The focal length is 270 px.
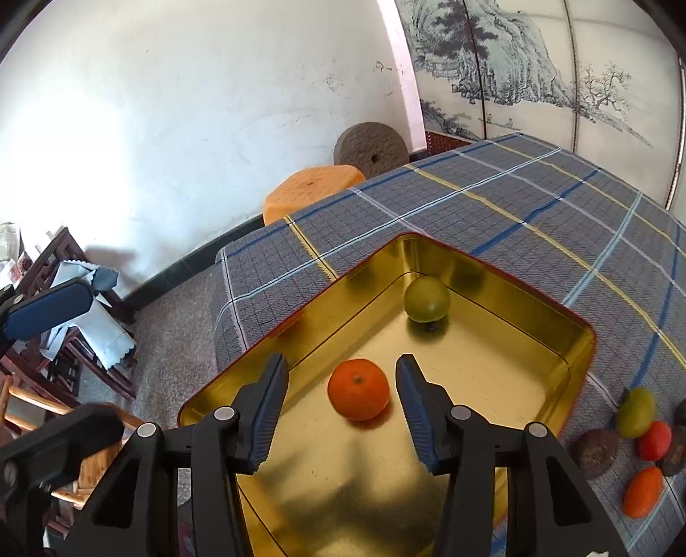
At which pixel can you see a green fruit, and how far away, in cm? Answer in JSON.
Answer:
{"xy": [426, 298], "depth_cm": 19.4}

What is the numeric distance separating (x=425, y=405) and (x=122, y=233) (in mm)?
1791

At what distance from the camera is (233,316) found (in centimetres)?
27.5

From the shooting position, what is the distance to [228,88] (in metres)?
1.059

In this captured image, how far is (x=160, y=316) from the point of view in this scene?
54.69 inches

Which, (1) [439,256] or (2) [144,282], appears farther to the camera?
(2) [144,282]

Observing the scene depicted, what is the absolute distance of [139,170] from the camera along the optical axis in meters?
1.093

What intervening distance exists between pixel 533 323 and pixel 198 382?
47.25 inches

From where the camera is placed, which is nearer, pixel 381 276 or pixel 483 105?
pixel 381 276

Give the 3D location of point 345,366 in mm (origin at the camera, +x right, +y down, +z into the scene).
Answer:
(2, 56, 170)

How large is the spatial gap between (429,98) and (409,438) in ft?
5.589

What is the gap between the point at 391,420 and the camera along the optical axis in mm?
166

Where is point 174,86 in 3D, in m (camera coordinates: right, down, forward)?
(-0.838, -0.979, 0.923)

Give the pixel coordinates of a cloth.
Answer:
(83, 326)

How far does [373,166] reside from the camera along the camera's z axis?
1524 mm

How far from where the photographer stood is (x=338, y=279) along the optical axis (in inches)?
7.95

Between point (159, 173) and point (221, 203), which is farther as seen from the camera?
point (221, 203)

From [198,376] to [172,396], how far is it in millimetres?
171

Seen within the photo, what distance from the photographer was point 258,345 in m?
0.179
